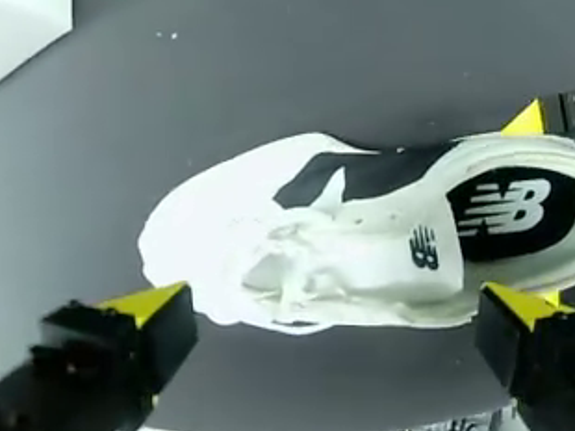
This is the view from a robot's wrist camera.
depth to the sneaker located at x=379, y=246: 169 mm
depth to the printed insole located at x=509, y=214: 192 mm
depth to the point at x=255, y=348: 300 mm
depth to the point at x=138, y=322: 85 mm
depth to the point at x=62, y=179: 329 mm
